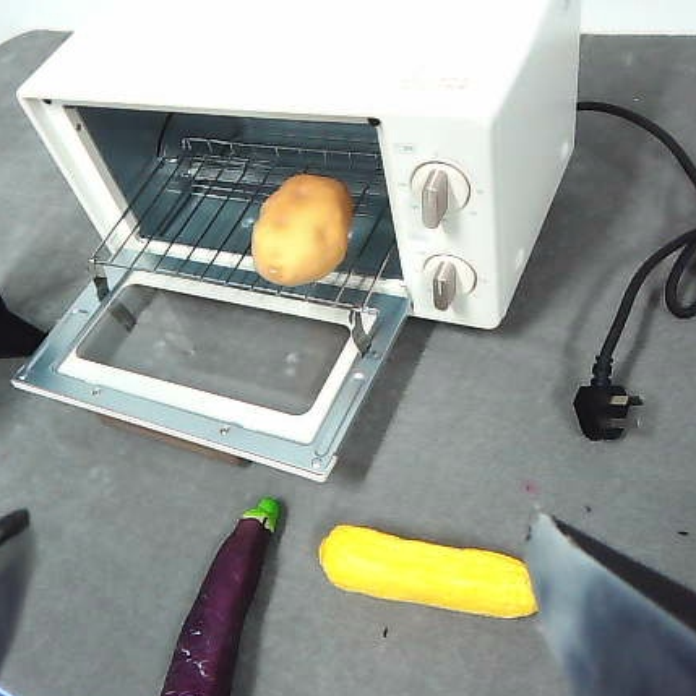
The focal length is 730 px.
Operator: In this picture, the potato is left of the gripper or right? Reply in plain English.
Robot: Relative to the end effector, the potato falls on the right.
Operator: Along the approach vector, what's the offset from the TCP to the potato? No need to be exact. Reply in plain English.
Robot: For the fingertips to be even with the potato, the arm must advance 37 cm.
